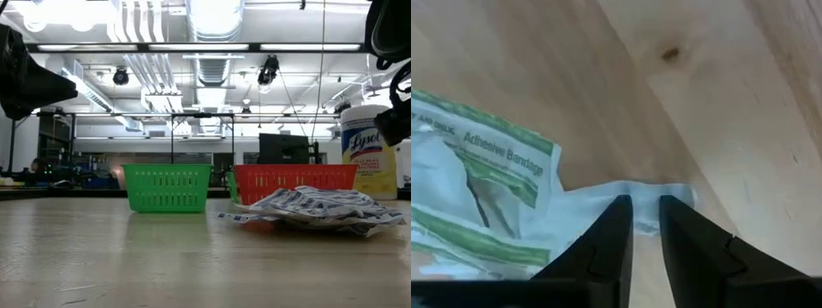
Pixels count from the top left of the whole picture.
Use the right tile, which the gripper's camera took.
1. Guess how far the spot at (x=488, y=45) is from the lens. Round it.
9 cm
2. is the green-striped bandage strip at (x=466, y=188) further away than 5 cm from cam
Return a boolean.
True
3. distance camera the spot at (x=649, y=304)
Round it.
13 cm
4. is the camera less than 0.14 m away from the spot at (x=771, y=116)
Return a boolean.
True
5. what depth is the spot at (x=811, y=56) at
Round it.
9 cm
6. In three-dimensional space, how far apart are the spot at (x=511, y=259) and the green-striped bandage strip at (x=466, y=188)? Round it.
3 cm
